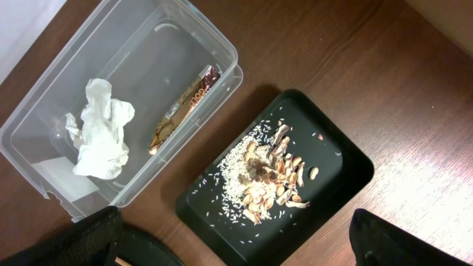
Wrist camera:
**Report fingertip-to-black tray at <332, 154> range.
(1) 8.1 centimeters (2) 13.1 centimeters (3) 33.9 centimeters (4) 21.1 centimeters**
3

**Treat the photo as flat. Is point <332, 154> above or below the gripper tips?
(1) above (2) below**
1

